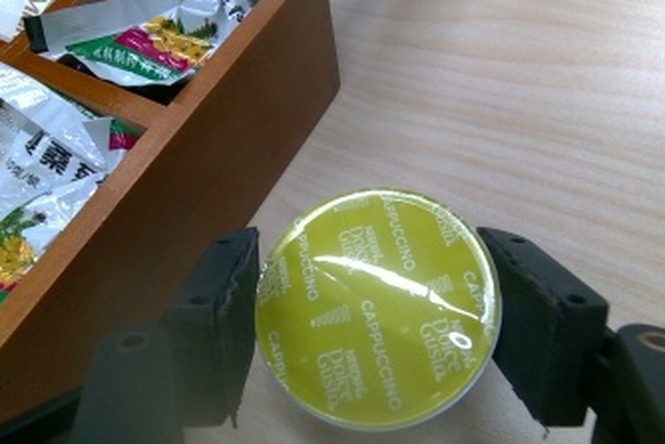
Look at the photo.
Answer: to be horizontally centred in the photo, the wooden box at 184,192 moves right.
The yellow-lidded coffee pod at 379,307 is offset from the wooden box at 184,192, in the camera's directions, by 1.8 inches right, 1.0 inches down and 1.2 inches back.
